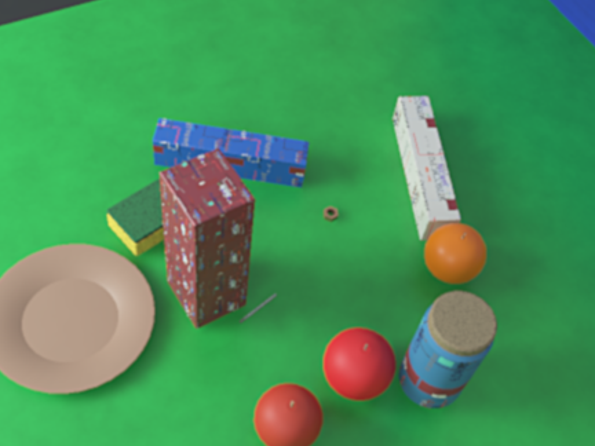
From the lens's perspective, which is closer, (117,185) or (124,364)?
(124,364)

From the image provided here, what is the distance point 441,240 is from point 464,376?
0.18 meters

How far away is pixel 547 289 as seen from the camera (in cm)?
96.8

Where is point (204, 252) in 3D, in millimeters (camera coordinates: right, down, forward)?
(-89, 28, 772)

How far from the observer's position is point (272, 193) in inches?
39.77

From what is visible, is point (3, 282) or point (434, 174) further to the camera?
point (434, 174)

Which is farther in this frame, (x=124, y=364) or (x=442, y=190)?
(x=442, y=190)

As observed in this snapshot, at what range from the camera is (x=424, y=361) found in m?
0.80

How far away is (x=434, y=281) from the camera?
95.9 cm

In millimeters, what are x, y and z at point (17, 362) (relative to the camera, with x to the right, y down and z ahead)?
(-294, 147, 838)

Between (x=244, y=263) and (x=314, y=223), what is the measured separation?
6.99 inches

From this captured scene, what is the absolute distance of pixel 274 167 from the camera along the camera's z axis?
0.99 meters

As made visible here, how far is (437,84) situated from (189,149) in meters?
0.38

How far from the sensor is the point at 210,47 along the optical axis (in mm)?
1146

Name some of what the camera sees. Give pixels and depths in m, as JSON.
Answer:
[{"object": "plate", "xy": [68, 318], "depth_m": 0.881}, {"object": "jar", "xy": [448, 348], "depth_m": 0.757}, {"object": "box", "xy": [207, 236], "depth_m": 0.751}]

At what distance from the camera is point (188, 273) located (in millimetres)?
820

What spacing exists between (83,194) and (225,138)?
18.6 cm

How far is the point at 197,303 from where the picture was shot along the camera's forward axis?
2.774 feet
